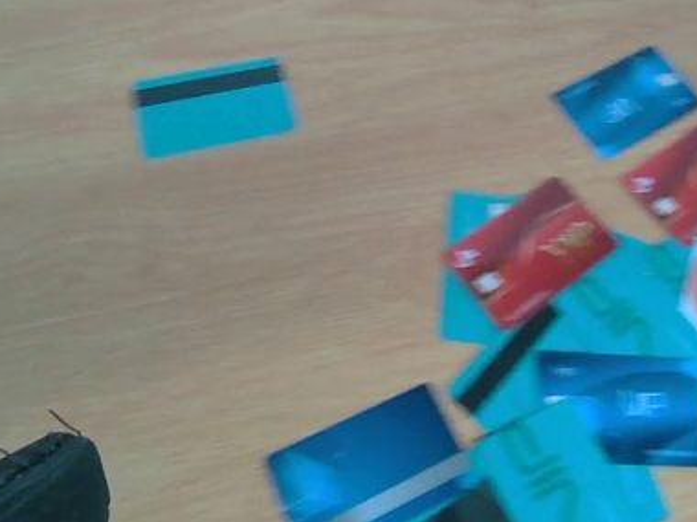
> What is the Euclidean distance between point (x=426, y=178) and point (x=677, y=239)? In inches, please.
~5.7 inches
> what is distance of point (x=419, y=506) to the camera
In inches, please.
~12.9 inches
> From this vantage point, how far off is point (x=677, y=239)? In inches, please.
~15.0 inches
